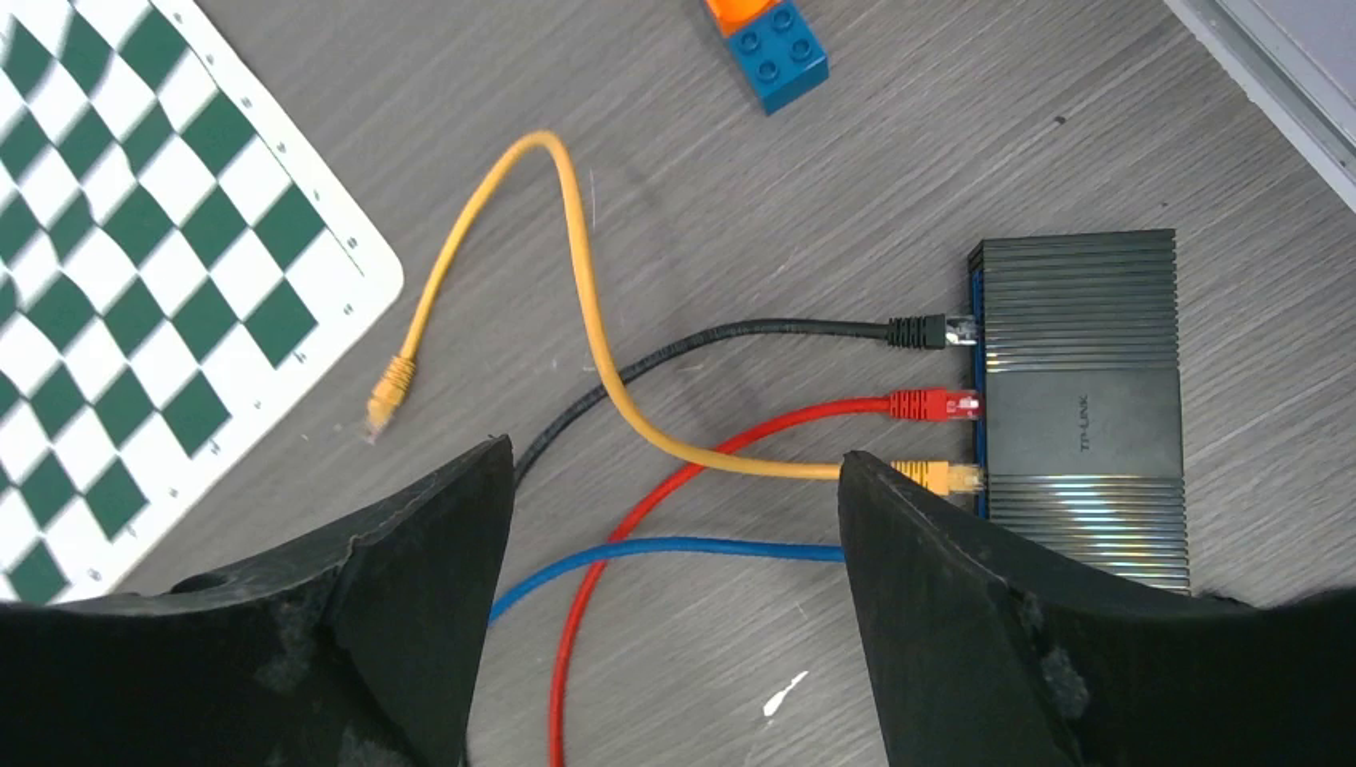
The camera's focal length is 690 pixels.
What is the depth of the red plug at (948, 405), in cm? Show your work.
Actual size ≈ 3.4 cm
Endpoints: (889, 405), (981, 405)
Apparent size = 981 - 889 = 92 px
Distance from the camera = focal length · actual size / apparent size = 690 · 3.4 / 92 = 25.5 cm
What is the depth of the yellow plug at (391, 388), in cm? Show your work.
Actual size ≈ 4.0 cm
Endpoints: (368, 428), (410, 358)
Apparent size = √((410 - 368)² + (428 - 358)²) = 82 px
Distance from the camera = focal length · actual size / apparent size = 690 · 4.0 / 82 = 33.7 cm
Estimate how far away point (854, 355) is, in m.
0.296
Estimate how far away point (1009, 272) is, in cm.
25.8
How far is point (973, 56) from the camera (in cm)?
29.1
